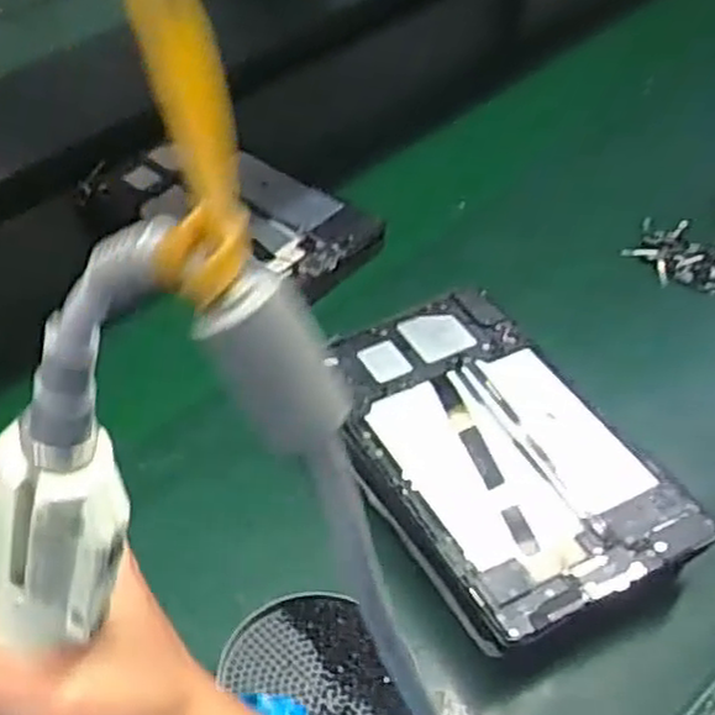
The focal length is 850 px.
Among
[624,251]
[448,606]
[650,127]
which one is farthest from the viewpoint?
[650,127]

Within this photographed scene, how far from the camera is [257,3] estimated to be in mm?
1100

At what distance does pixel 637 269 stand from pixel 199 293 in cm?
63.1

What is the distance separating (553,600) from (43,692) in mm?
295

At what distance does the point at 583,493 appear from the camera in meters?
0.514

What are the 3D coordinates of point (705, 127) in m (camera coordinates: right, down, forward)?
(0.287, -0.185, 0.793)

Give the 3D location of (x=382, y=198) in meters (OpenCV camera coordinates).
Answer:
(0.018, -0.134, 0.776)

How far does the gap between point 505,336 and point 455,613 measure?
0.192m

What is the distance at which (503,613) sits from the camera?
454 mm

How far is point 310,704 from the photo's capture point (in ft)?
1.512

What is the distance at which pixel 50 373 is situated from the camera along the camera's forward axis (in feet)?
0.659

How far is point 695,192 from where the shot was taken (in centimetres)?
75.7

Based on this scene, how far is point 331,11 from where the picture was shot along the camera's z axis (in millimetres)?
1109

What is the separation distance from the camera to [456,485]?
0.526 metres

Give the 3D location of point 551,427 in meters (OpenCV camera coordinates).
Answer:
(0.118, 0.047, 0.546)

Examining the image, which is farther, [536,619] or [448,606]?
[448,606]

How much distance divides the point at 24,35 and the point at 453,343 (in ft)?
2.310

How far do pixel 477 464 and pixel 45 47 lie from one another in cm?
75.3

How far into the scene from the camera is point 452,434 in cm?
54.5

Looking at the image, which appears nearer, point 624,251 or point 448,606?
point 448,606

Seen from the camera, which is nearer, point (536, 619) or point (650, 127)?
point (536, 619)

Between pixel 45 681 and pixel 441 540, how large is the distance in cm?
27.9

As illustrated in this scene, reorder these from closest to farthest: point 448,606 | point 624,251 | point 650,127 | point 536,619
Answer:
point 536,619, point 448,606, point 624,251, point 650,127
